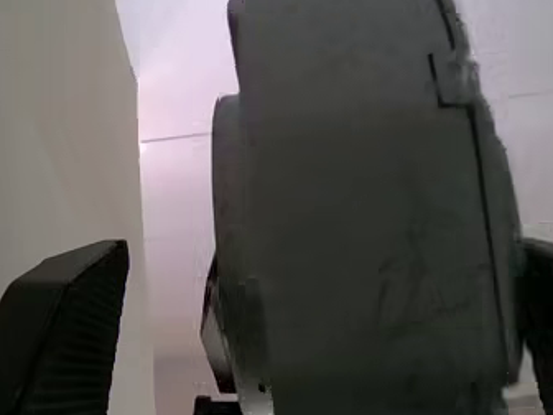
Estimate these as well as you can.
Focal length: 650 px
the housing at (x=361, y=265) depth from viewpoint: 89 mm
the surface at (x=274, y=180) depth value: 93 mm
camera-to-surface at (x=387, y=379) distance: 86 mm
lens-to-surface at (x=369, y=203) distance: 91 mm
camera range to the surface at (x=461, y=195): 90 mm
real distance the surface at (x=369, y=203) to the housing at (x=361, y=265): 9 mm
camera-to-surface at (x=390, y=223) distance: 90 mm
